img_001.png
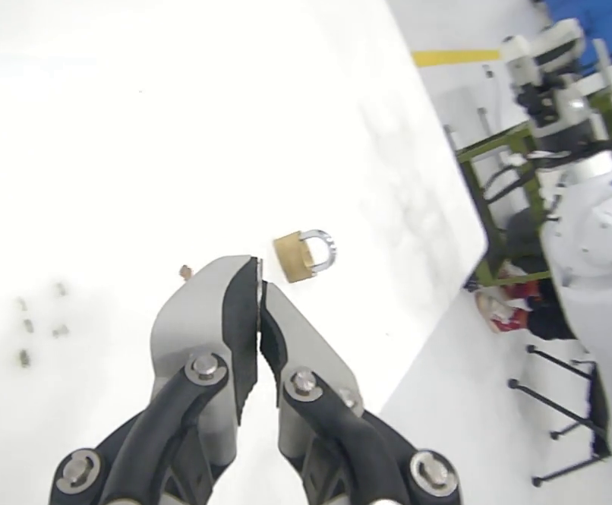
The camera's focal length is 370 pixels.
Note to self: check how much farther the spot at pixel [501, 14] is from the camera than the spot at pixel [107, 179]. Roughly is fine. 3716 millimetres.
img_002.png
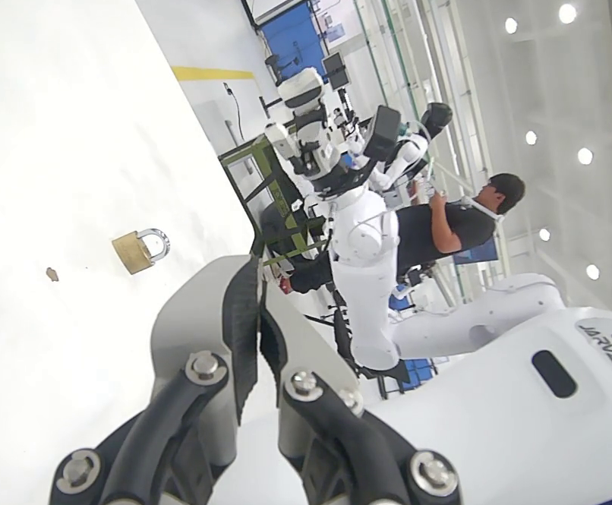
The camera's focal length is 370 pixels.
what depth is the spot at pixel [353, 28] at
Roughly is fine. The depth is 5575 millimetres.
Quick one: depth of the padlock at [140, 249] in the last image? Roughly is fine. Somewhere near 392 millimetres.
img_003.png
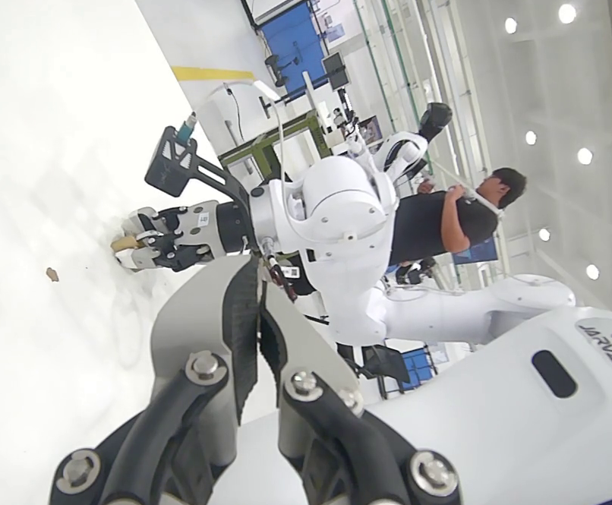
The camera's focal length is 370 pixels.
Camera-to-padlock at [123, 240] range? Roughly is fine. About 390 millimetres from the camera.
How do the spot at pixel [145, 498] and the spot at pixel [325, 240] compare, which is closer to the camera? The spot at pixel [145, 498] is in front.
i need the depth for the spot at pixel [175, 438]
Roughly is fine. Approximately 72 millimetres.
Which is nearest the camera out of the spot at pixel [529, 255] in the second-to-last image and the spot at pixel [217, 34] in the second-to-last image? The spot at pixel [217, 34] in the second-to-last image.
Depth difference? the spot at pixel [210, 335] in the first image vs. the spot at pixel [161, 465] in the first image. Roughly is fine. By about 29 millimetres.
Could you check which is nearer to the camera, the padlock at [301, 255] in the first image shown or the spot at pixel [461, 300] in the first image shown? Closer: the padlock at [301, 255] in the first image shown
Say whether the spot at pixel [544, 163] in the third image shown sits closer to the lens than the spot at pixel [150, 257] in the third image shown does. No.
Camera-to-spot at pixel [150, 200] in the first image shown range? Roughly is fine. The depth is 270 millimetres.
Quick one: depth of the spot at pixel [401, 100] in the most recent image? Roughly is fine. About 5721 millimetres from the camera.
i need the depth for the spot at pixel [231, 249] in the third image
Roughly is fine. About 386 millimetres from the camera.
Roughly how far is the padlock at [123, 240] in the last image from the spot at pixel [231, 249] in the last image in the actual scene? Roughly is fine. Around 125 millimetres, point to point.
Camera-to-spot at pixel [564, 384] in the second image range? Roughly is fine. That's 373 millimetres.
